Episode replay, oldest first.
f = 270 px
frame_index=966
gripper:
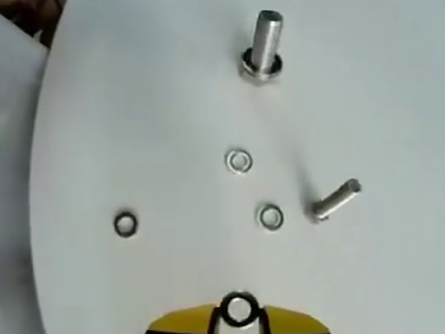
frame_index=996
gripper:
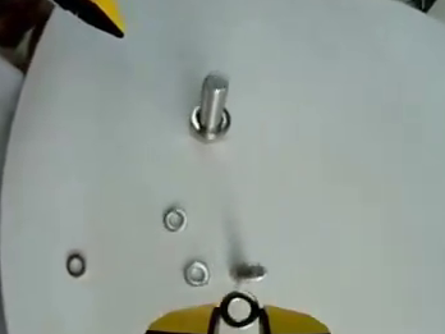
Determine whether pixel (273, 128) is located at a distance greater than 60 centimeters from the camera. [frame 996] Nope
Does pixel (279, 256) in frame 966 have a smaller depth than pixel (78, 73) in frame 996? Yep
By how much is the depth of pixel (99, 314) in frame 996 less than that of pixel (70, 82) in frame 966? 5.6 centimeters
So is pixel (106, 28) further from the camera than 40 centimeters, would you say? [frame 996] Nope
